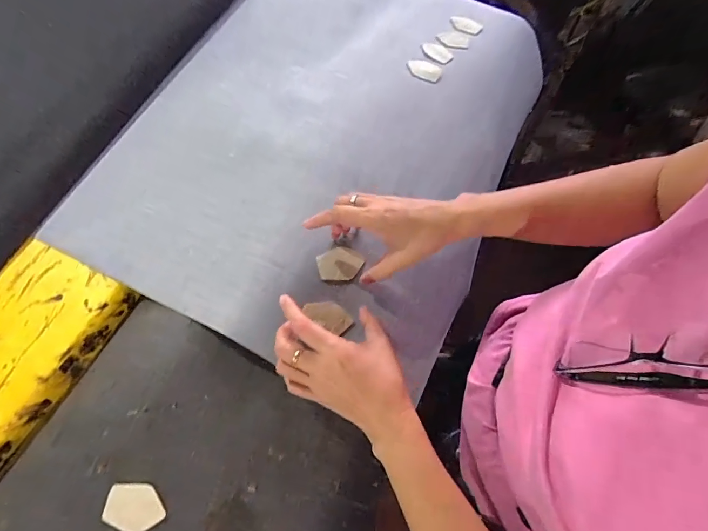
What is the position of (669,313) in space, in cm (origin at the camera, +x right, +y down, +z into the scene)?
(18.0, 2.7, 22.6)

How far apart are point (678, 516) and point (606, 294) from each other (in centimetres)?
12.3

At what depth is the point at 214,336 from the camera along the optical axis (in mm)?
404

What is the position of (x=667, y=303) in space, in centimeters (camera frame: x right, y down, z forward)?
(18.0, 2.2, 22.7)

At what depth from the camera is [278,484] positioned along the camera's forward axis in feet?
1.214

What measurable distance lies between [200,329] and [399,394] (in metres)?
0.218

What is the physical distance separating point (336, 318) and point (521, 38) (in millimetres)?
604

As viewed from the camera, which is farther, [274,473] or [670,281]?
[274,473]

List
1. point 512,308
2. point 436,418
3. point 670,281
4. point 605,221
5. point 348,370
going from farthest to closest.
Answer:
point 436,418 > point 512,308 > point 605,221 > point 348,370 > point 670,281

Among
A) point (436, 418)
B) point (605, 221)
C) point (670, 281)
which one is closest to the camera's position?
point (670, 281)

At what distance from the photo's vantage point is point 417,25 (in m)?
0.696

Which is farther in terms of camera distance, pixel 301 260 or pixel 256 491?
pixel 301 260

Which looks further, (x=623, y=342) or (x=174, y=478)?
(x=174, y=478)

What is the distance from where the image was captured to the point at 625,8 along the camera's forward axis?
1.207m

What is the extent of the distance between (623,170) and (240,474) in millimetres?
472

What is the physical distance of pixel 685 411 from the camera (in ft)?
0.659

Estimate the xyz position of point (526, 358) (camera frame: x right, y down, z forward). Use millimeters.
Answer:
(149, 81, 339)

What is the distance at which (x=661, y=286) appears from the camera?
230mm

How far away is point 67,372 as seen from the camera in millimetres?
452

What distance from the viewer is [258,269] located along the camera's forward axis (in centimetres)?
42.4

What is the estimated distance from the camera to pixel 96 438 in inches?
14.76

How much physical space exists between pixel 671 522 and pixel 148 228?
535 mm

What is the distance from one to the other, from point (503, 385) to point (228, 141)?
0.474 meters
